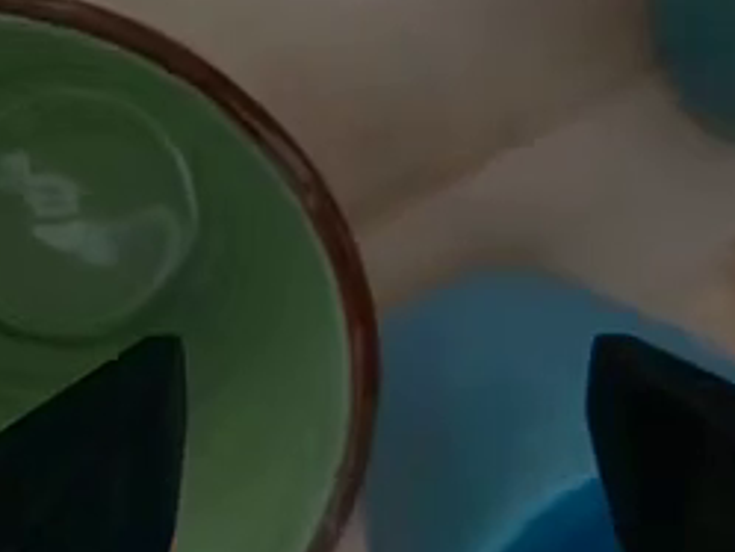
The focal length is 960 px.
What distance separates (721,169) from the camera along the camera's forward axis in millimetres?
229

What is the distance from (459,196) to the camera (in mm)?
217

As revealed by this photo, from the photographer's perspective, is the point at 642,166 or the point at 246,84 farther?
the point at 642,166

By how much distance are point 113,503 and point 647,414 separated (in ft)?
0.164

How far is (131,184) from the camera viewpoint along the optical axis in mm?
190

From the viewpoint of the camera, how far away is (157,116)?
0.611 ft

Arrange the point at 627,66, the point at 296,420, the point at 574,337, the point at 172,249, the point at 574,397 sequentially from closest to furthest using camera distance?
the point at 296,420 < the point at 574,397 < the point at 574,337 < the point at 172,249 < the point at 627,66

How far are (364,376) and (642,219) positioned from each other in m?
0.138

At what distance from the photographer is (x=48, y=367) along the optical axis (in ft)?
0.623

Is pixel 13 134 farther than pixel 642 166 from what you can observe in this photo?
No

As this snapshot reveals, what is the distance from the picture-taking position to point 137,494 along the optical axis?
0.282 feet

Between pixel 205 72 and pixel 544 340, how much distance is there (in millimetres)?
93

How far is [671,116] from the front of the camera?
22.2 cm

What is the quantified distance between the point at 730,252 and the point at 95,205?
0.493 feet

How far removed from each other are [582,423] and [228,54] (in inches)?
4.24

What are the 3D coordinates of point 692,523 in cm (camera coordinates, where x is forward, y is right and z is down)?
(8.6, 2.8, 2.1)

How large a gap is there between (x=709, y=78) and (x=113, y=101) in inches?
4.61

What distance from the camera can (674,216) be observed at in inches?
9.07

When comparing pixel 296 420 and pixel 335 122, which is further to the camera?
pixel 335 122

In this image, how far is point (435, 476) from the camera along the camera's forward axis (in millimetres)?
149

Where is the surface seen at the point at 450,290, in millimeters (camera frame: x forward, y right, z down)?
(218, 18, 3)

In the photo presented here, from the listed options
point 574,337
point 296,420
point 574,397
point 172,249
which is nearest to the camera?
point 296,420

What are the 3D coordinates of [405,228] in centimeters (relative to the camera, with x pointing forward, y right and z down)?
(21.7, 0.8, -1.1)
